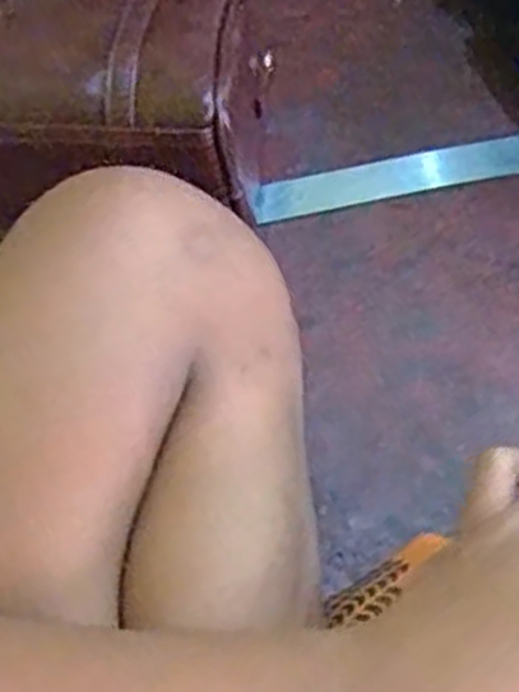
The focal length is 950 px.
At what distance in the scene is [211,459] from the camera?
0.376m

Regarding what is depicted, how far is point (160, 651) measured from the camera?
328 mm

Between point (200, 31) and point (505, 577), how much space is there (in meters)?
0.352

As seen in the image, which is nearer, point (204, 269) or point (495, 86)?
point (204, 269)

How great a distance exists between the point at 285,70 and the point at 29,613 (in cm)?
45.5

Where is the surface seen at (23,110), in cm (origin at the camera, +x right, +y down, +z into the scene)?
(-12.3, -12.4, 52.5)

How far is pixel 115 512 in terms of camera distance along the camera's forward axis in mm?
366

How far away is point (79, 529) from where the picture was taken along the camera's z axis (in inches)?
14.22

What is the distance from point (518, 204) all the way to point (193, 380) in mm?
316

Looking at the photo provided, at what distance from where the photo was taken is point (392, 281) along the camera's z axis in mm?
588

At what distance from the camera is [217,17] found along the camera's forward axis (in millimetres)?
534

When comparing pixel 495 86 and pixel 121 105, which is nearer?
pixel 121 105

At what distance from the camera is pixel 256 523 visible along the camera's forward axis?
1.226 feet

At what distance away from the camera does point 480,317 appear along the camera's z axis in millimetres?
567

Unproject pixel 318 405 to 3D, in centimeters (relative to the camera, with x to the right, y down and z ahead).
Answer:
(3.5, 3.5, 55.2)

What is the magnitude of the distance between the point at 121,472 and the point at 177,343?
5.4 centimetres

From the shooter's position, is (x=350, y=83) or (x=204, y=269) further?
(x=350, y=83)

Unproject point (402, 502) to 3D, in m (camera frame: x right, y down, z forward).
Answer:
(0.080, 0.087, 0.519)

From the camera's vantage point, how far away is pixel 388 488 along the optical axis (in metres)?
0.524

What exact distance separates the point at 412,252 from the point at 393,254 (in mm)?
12

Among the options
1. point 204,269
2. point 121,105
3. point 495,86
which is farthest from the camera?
point 495,86

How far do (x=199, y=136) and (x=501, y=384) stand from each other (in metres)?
0.220

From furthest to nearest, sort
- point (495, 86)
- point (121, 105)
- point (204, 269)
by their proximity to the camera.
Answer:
point (495, 86)
point (121, 105)
point (204, 269)
